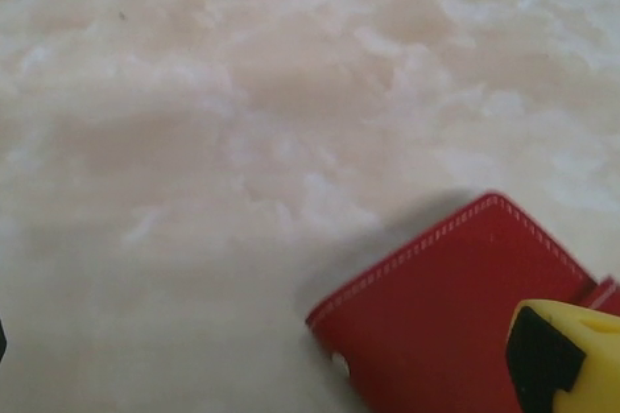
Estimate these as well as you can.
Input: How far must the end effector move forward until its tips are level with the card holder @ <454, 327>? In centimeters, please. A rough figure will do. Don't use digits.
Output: Three centimetres.
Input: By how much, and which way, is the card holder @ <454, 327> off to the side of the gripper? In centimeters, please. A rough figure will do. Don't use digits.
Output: Right six centimetres.
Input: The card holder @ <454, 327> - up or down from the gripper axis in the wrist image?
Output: Down.
